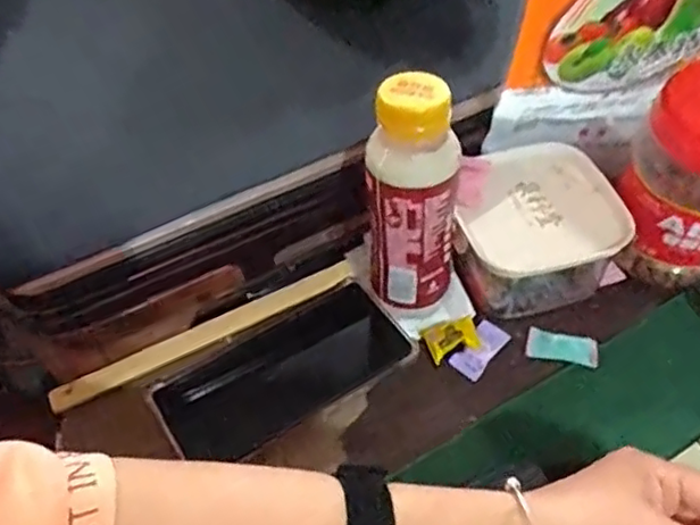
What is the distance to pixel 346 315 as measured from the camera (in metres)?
0.582

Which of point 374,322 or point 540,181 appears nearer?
point 540,181

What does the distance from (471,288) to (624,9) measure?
0.656 ft

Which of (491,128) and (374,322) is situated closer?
(491,128)

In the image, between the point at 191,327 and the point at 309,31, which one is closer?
the point at 191,327

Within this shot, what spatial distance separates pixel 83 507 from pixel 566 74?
0.374 meters

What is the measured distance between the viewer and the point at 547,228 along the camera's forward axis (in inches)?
17.91

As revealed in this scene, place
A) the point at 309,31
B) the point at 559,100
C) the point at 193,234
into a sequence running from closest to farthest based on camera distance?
the point at 193,234 < the point at 559,100 < the point at 309,31

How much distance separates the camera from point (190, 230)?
1.378 ft

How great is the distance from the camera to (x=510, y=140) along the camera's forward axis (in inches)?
19.49

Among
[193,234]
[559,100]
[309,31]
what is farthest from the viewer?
[309,31]

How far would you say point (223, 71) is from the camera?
578 millimetres

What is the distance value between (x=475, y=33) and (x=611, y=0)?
351 mm

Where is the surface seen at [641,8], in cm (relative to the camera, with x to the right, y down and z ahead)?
(17.7, -15.4, 41.6)

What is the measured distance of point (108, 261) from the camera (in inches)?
15.76

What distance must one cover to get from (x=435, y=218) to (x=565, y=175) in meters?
0.136

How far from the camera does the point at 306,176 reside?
0.439 metres

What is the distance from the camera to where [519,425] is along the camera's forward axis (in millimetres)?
439

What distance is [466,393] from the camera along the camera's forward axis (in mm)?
452

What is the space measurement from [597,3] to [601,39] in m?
0.028

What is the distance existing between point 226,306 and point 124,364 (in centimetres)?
7.9

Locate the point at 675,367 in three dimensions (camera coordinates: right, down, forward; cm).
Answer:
(21.8, 7.0, 45.9)

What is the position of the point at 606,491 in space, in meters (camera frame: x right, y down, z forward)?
(0.115, 0.103, 0.308)
